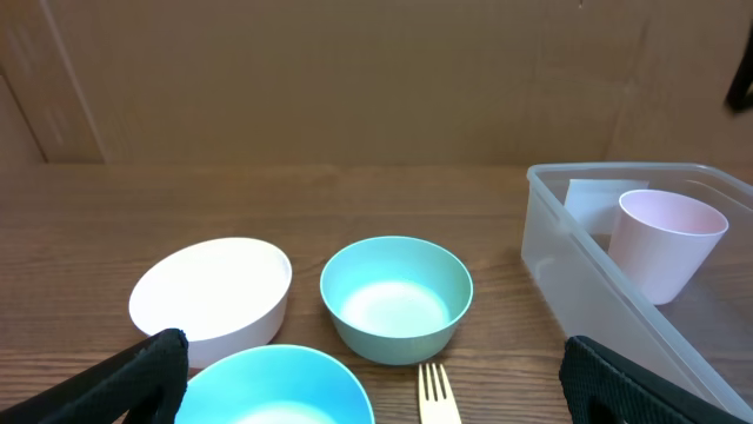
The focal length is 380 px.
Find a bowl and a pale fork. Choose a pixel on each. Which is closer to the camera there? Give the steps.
Bowl: at (395, 282), depth ~ 35.6 cm
Pale fork: at (440, 395), depth ~ 26.3 cm
Compare the depths: 26.3 < 35.6
Closer to the camera: pale fork
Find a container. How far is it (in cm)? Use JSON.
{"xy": [704, 336], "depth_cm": 31.4}
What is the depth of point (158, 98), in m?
0.56
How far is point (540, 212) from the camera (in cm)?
33.7
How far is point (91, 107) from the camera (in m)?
0.56
